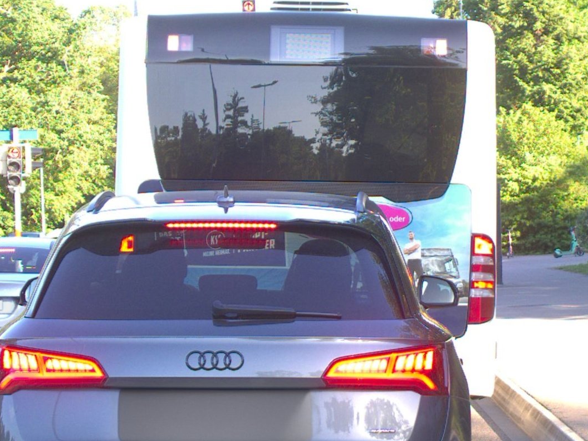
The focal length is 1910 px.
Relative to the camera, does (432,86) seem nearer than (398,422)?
No

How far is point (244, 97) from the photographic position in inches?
486

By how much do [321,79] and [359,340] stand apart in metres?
5.79

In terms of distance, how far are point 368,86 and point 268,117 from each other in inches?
26.7

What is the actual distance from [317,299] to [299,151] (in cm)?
572

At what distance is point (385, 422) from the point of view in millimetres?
6566

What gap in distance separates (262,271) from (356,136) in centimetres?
577

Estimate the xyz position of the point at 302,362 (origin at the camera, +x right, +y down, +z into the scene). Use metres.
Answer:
(0.03, 0.49, 6.59)

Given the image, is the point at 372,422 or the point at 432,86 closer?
the point at 372,422

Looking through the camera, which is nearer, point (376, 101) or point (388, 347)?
point (388, 347)

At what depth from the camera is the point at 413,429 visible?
6.58 meters

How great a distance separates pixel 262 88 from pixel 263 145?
1.22 ft

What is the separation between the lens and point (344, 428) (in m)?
6.55

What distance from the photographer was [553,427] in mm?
13434

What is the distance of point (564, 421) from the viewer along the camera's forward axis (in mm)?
13166

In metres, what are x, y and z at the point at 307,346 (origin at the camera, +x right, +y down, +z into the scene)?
(0.05, 0.44, 6.71)

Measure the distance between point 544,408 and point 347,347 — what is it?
305 inches

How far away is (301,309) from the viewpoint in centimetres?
674

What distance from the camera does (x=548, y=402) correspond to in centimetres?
1453

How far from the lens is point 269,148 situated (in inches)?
486

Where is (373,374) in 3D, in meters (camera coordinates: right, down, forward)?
(0.28, 0.53, 6.62)
